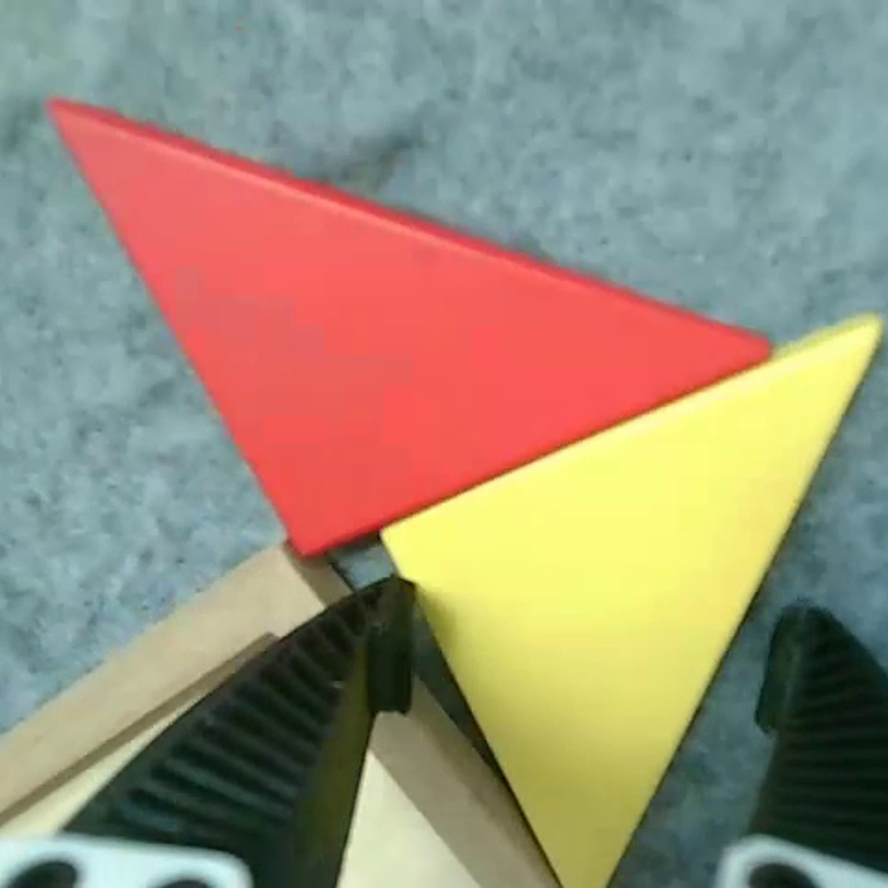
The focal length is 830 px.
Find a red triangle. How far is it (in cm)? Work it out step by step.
Position in the image: (387, 359)
Endpoints: (299, 548), (413, 219)
Span in the image = sqrt((413 - 299)**2 + (548 - 219)**2) = 348 px
True span ~ 4.8 cm
Distance from the camera = focal length * true span / span in the image = 830 * 4.8 / 348 = 11.4 cm
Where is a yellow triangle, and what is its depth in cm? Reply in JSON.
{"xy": [587, 581], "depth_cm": 11.2}
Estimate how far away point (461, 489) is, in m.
0.11
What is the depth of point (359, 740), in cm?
10.4
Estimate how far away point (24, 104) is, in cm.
11.5
